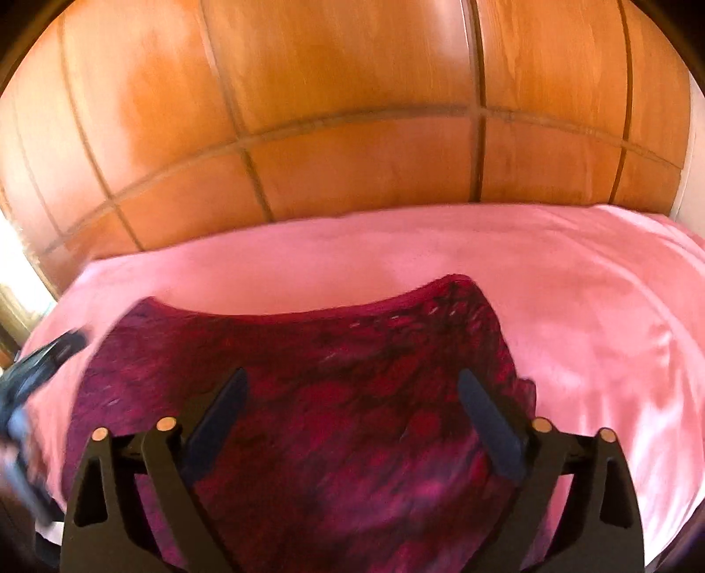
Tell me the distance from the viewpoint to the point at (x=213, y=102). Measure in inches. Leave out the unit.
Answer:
11.7
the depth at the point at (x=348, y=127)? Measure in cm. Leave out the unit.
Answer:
34.1
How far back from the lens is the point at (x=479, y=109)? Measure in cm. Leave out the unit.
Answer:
29.9
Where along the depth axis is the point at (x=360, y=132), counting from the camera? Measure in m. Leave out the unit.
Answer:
0.348
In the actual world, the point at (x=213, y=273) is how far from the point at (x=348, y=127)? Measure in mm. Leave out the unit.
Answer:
291
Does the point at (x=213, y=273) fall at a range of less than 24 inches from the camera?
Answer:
yes
